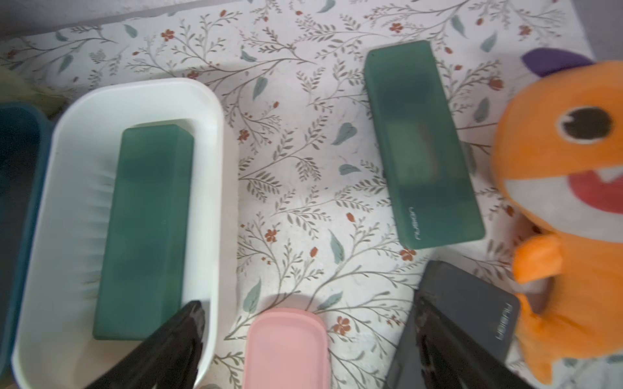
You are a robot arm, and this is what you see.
how to center the jaws on the white bin at x=59, y=357? left or right, up or down, how much
(in inches) left 8.1 / down 4.2
Along the line the hand is pointing, how far ahead of the fingertips does the white bin at x=59, y=357 lie (inches)? Number only. 1.5
What's the depth of the green case at x=431, y=191 in this frame (inches)? Number only. 8.1
